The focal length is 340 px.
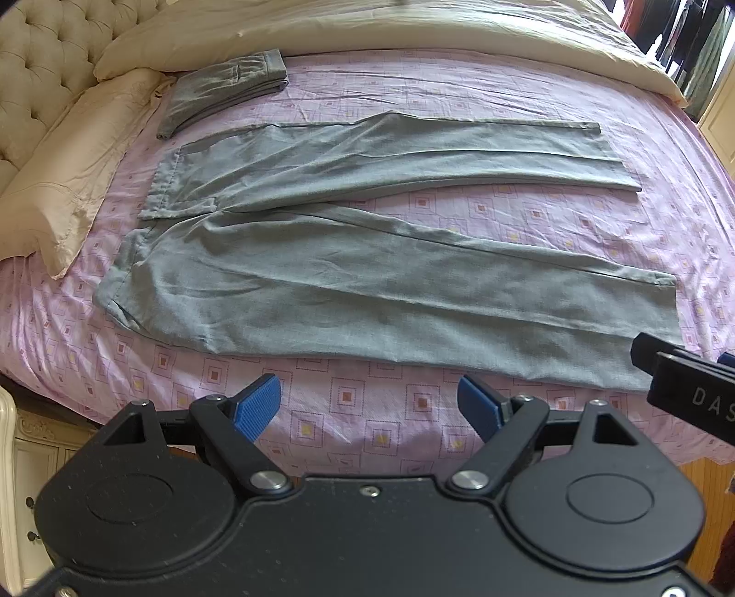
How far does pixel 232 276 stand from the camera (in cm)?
40.3

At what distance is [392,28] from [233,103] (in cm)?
41.4

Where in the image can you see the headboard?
(36, 50)

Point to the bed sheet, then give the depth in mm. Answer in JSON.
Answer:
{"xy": [505, 82], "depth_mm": 580}

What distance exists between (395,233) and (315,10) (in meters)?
0.816

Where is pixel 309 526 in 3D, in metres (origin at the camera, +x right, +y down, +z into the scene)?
(-0.011, 0.040, 0.049)

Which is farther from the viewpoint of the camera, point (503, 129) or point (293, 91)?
point (293, 91)

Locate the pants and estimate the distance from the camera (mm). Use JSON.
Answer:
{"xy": [368, 285], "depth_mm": 386}

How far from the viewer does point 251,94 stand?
1.959 ft

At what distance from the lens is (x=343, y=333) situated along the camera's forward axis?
369 mm

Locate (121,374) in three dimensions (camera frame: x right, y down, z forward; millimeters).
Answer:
(-336, 103, 364)

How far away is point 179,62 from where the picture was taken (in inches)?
25.89

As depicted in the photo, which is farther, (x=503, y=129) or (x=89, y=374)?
(x=503, y=129)

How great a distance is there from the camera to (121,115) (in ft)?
1.925

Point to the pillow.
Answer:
[68, 183]

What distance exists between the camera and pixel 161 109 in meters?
0.652

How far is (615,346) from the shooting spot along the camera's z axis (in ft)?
1.078

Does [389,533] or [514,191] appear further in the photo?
[514,191]

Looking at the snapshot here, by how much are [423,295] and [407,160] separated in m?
0.215

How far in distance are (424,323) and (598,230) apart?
11.56 inches

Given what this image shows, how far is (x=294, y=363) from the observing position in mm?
363
